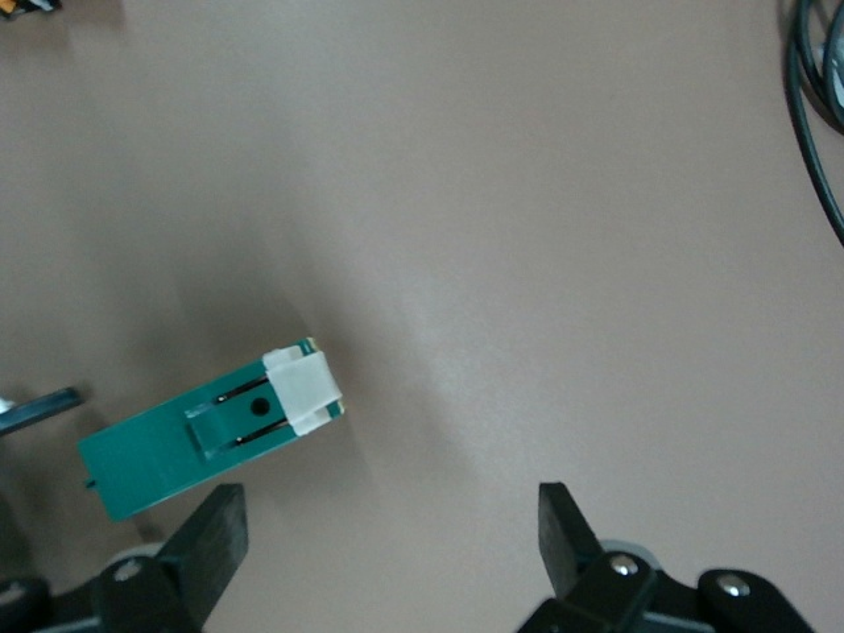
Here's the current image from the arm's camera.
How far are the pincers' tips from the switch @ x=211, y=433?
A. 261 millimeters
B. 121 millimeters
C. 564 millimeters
B
